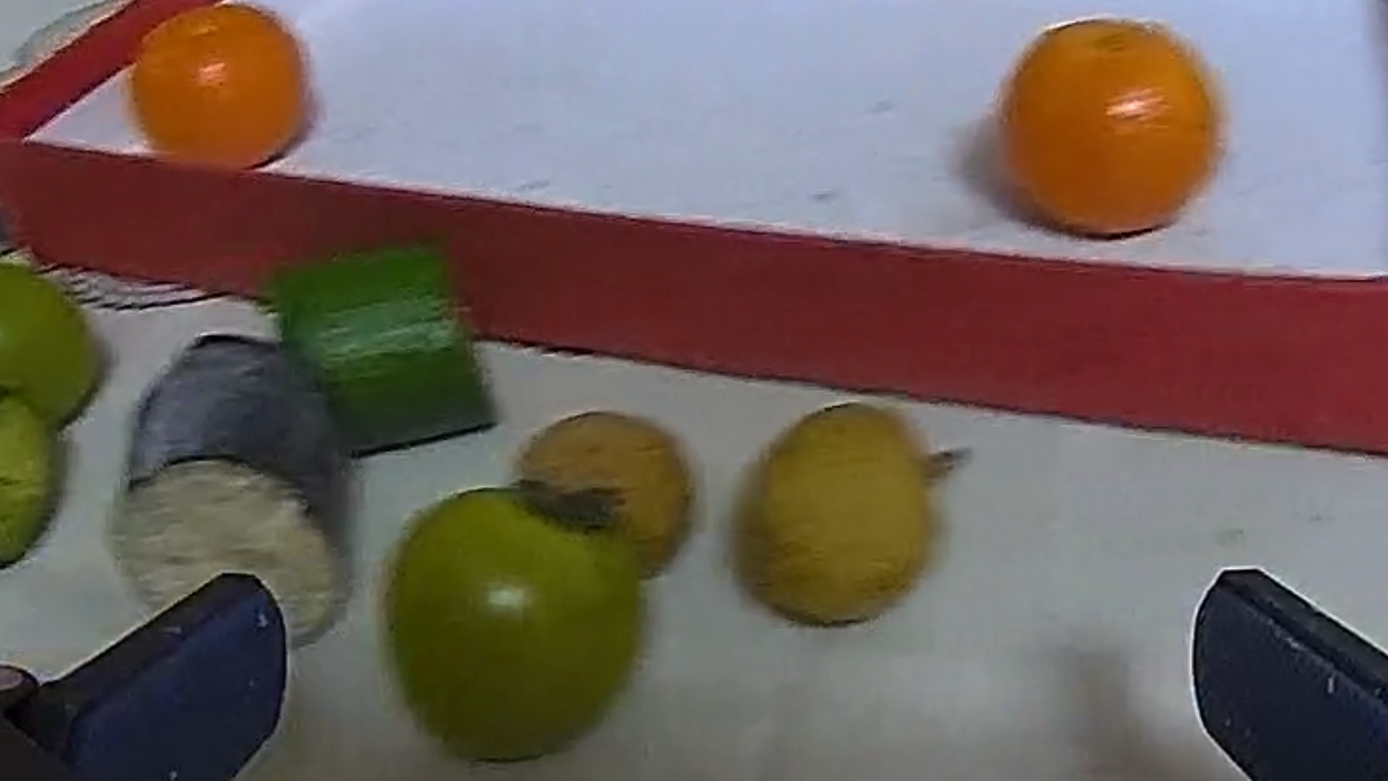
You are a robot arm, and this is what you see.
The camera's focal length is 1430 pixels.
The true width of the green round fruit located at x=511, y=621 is 3.1 centimeters.
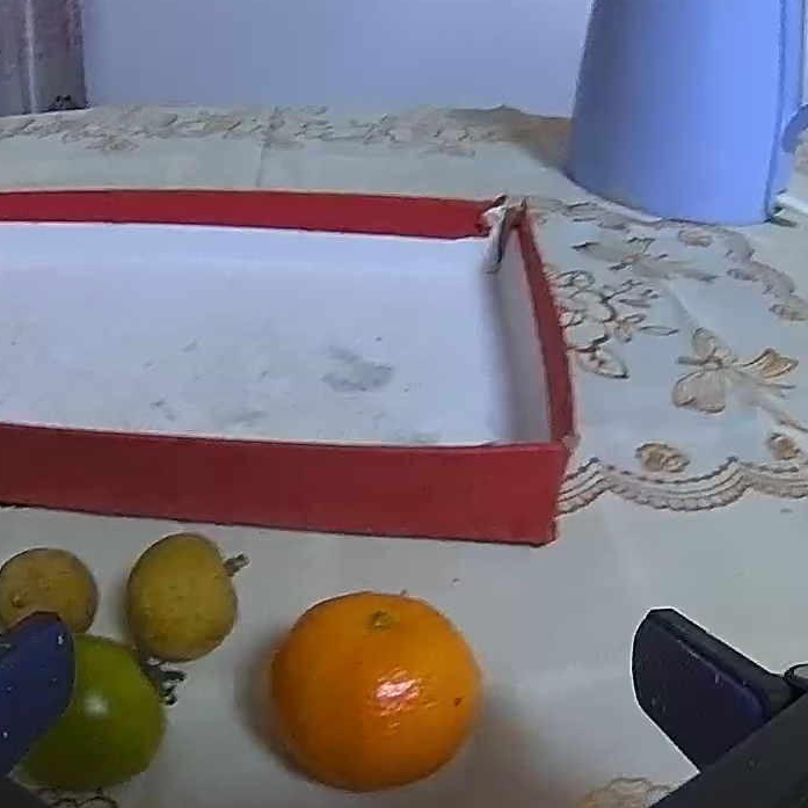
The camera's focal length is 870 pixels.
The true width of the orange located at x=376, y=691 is 4.2 centimeters.
